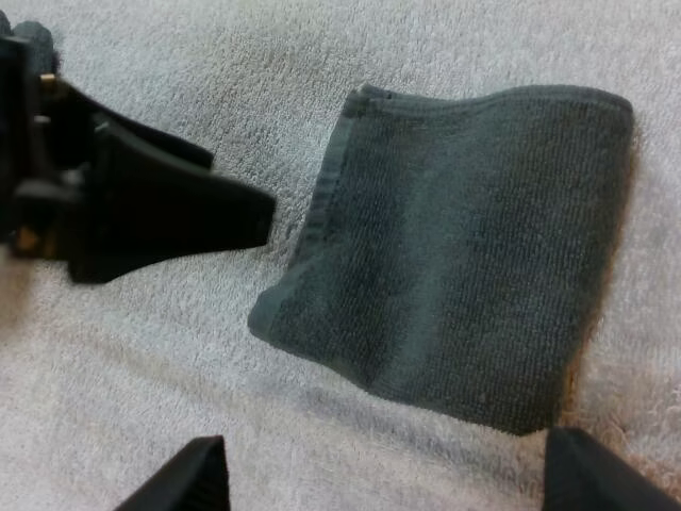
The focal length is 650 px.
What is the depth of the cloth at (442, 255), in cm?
31.4
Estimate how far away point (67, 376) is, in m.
0.396
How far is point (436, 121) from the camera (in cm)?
32.9
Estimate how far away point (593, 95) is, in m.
0.296
